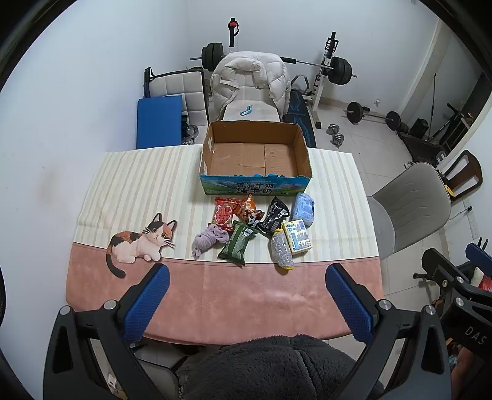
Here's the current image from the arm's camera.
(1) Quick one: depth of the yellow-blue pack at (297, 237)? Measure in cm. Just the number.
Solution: 49.7
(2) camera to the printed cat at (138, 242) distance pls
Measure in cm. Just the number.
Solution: 51.5
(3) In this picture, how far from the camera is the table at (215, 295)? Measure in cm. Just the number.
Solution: 45.9
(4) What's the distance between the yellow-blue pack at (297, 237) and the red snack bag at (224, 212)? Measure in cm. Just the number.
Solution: 21.4
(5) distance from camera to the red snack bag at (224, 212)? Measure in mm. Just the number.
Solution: 538
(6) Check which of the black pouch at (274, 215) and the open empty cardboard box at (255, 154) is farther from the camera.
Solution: open empty cardboard box
